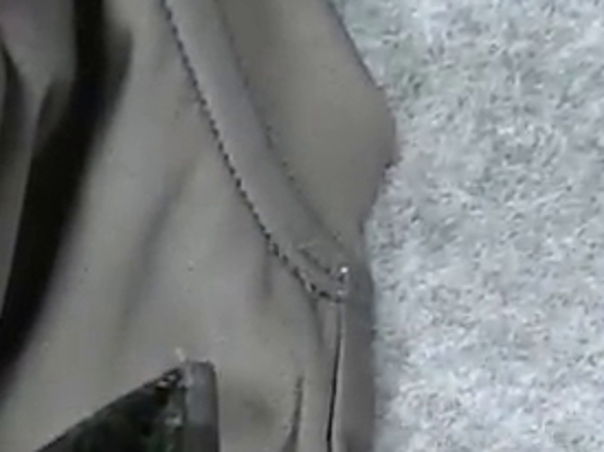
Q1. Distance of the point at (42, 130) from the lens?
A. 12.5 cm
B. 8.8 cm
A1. A

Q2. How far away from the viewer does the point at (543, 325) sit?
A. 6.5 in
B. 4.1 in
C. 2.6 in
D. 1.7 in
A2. A

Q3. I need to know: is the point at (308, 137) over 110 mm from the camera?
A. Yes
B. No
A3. A

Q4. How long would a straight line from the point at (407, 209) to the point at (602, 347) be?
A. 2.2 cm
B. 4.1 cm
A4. B

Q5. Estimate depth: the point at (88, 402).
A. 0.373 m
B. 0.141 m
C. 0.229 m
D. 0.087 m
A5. B

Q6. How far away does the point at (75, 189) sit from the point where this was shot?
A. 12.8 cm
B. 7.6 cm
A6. A

